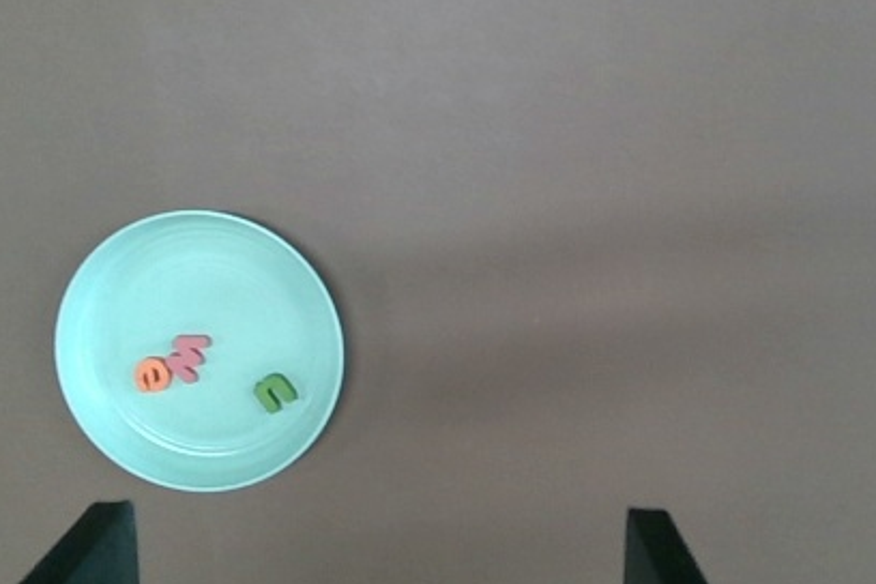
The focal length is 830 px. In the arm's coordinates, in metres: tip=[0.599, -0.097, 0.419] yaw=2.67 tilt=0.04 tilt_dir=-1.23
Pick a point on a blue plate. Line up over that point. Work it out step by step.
Blue plate: at (211, 273)
Where the gripper would land: (439, 254)
Offset right in the image ~ -0.160 m
Offset up in the image ~ -0.011 m
Image right, in the arm's axes = (cos(yaw), sin(yaw)) = (cos(2.67), sin(2.67)) = (-0.891, 0.454)
Image up, in the arm's axes = (-sin(yaw), cos(yaw)) = (-0.454, -0.891)
Move = offset right * image right + offset up * image up = -0.160 * (-0.891, 0.454) + (-0.011) * (-0.454, -0.891) = (0.148, -0.063) m
Target = tip + move = (0.599, -0.097) + (0.148, -0.063) = (0.747, -0.160) m
Distance to move = sqrt(0.148**2 + (-0.063)**2) = 0.161 m
Already lined up (within 0.02 m)? 0.161 >= 0.02, so no
